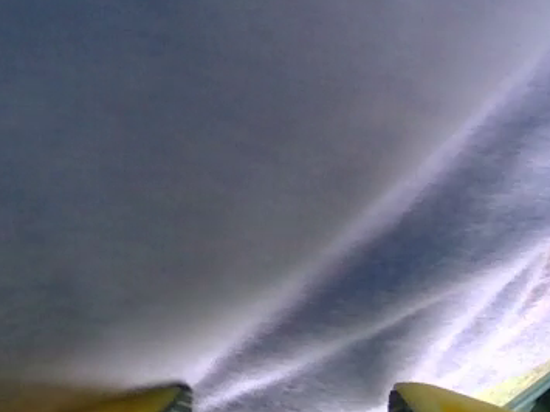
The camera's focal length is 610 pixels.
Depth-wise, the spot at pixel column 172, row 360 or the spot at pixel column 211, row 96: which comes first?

spot at pixel column 211, row 96

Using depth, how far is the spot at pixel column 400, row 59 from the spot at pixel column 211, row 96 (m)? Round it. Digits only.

0.03

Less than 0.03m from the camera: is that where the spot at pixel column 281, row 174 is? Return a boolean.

False

